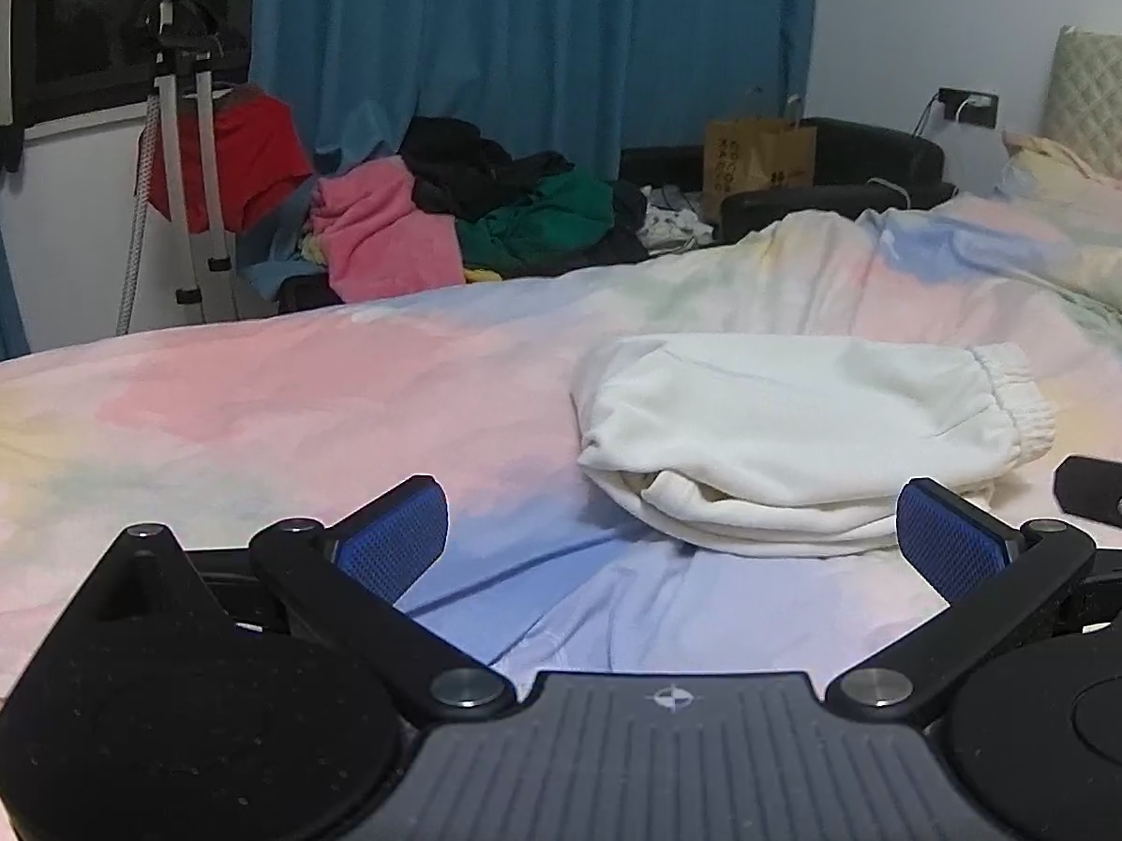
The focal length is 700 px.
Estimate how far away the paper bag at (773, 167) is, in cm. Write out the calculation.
True size ≈ 31.7 cm
Edges: (703, 167), (814, 167)
Size in pixels = 814 − 703 = 111 px
Distance = focal length × true size / size in pixels = 700 × 31.7 / 111 = 199.9 cm
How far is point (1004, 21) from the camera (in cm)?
155.9
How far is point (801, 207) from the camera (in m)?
1.43
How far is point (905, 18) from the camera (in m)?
1.85
